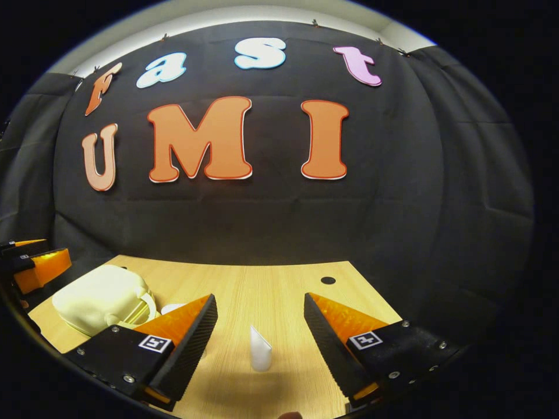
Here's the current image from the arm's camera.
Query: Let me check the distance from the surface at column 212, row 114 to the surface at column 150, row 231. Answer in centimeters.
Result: 53.3 centimeters
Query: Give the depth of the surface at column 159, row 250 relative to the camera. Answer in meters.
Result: 0.621 meters
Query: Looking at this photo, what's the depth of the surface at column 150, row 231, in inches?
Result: 23.1 inches
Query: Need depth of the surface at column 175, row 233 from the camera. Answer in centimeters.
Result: 60.5 centimeters
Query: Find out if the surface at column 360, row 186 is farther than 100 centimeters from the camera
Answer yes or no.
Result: no
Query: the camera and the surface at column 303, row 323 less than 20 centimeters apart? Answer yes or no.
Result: no
